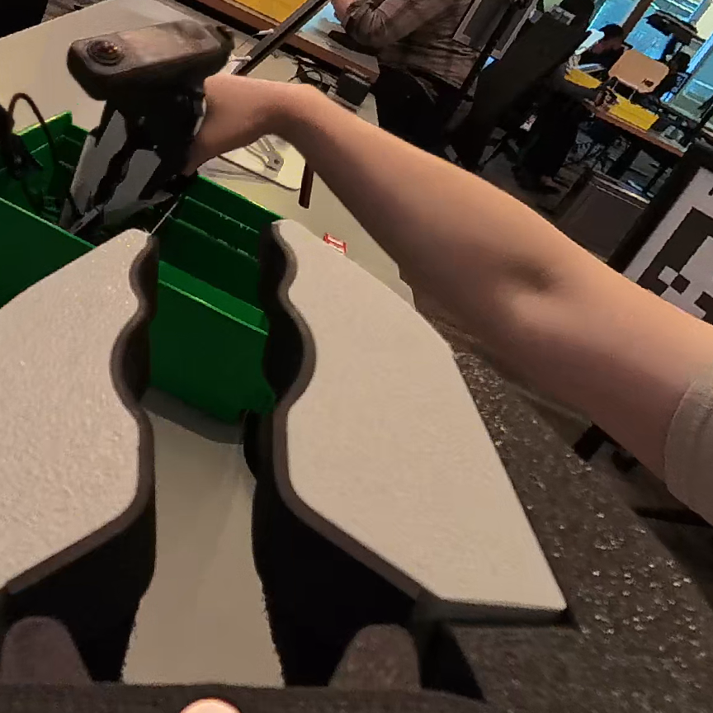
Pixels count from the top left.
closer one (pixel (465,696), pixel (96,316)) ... pixel (465,696)
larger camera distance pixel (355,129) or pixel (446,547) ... pixel (355,129)
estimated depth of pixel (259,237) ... 659 millimeters
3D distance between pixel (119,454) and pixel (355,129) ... 470 millimeters
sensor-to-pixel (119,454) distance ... 75 millimeters
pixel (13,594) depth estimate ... 61 millimeters
